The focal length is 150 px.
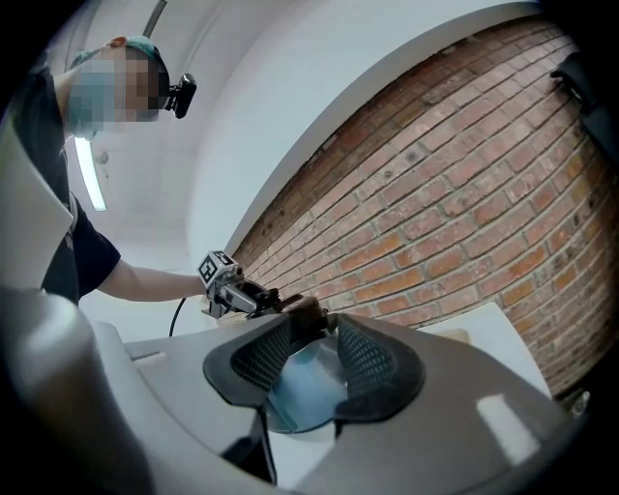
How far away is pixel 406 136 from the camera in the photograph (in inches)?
12.72

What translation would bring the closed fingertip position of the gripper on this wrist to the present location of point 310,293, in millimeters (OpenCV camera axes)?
(8, 156, 507)

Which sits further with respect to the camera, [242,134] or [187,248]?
[187,248]

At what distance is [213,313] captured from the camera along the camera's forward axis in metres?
0.308

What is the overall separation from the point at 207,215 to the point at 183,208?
2113 mm

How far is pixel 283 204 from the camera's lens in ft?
2.210

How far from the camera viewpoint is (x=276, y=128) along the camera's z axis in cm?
46.4

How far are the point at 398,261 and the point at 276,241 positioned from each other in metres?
0.561

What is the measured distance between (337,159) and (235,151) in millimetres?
607

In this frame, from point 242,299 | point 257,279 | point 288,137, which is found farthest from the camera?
point 257,279

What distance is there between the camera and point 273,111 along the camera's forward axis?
0.469m

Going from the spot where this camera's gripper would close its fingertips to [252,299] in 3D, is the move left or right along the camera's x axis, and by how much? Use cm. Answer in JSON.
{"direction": "left", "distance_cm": 12.0}

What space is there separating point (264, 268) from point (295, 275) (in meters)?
0.260

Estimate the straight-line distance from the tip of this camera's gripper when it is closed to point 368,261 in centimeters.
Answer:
38.9

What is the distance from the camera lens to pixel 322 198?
0.534 metres

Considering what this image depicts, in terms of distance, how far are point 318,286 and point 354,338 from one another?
517mm

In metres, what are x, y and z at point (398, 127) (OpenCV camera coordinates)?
(0.266, -0.357, 0.329)

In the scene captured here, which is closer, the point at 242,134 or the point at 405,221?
the point at 405,221

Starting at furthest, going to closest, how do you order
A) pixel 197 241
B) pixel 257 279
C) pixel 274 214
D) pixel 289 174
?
pixel 197 241 → pixel 257 279 → pixel 274 214 → pixel 289 174

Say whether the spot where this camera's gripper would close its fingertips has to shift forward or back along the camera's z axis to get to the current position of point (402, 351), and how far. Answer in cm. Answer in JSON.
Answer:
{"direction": "back", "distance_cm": 5.5}

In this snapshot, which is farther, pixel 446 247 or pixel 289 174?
pixel 289 174

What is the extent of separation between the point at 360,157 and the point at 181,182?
108.73 inches

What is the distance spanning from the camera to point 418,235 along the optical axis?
1.135 feet

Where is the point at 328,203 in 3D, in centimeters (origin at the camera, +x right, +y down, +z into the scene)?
(6.4, -15.3, 52.1)

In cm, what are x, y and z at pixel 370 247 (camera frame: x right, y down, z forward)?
(18.8, 0.6, 43.7)

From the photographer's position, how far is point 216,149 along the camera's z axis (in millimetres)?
944

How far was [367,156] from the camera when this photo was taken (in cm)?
40.9
